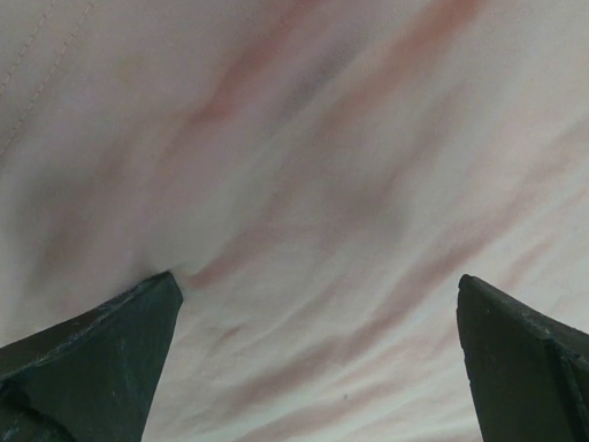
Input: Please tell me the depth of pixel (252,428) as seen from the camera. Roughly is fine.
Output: ~19cm
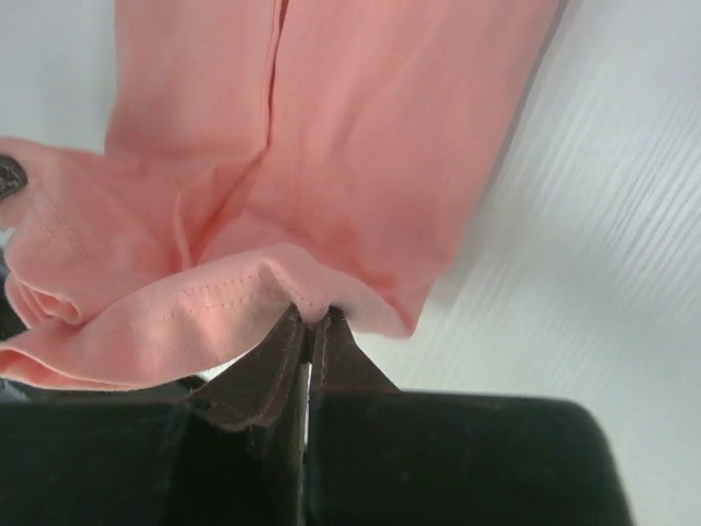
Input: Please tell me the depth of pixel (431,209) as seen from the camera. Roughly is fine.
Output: ~21cm
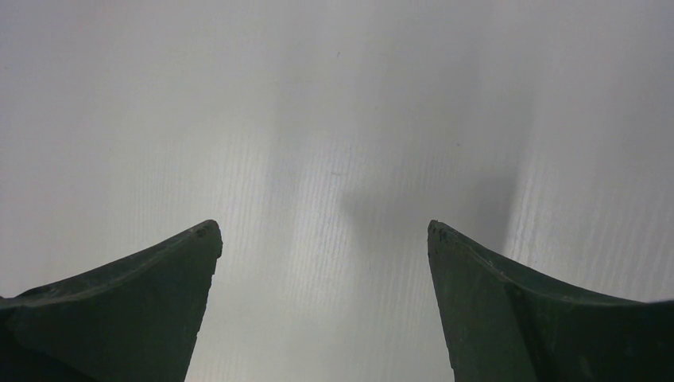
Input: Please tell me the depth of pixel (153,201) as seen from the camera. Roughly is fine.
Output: ~27cm
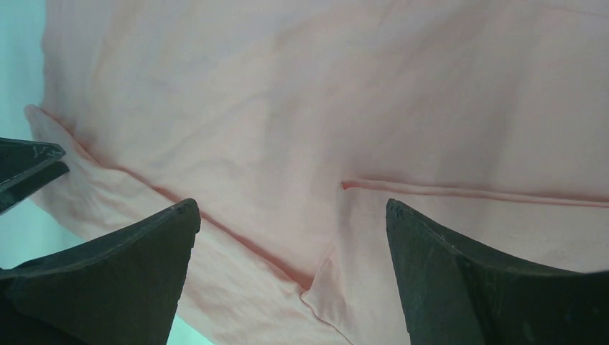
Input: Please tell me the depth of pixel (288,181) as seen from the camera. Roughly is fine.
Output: ~23cm
